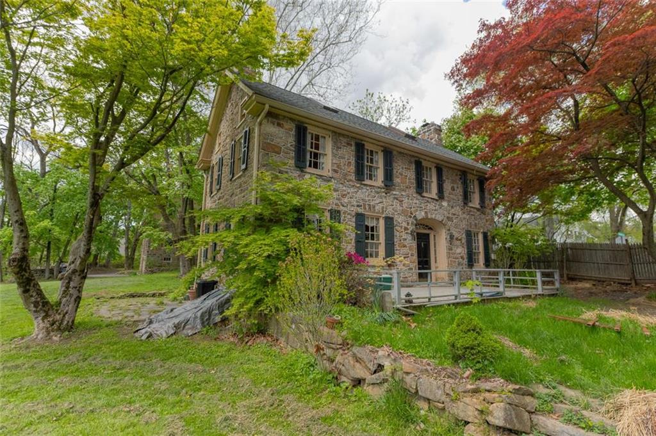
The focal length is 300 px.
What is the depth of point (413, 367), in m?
3.352
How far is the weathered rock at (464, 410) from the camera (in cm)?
277.0
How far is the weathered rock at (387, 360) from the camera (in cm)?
362.5
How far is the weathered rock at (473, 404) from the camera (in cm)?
271.9
